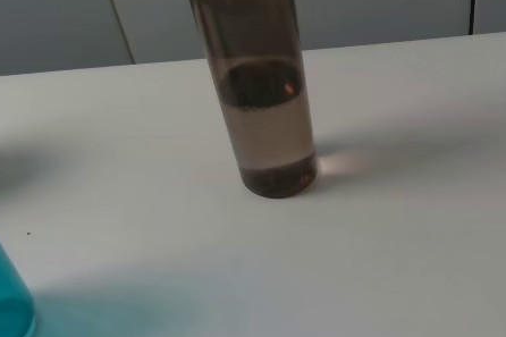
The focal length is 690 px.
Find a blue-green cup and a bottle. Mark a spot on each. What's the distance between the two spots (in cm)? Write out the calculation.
Blue-green cup: at (3, 322), depth ≈ 41.5 cm
Bottle: at (251, 58), depth ≈ 43.3 cm
Offset in the image plane ≈ 21.8 cm
Depth offset = 43.3 - 41.5 = 1.8 cm
Total distance = √(offset in the image plane² + depth offset²) = √(21.8² + 1.8²) = 21.9 cm
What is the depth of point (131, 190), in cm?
55.5
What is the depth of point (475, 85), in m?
0.617
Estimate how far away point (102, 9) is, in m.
0.756
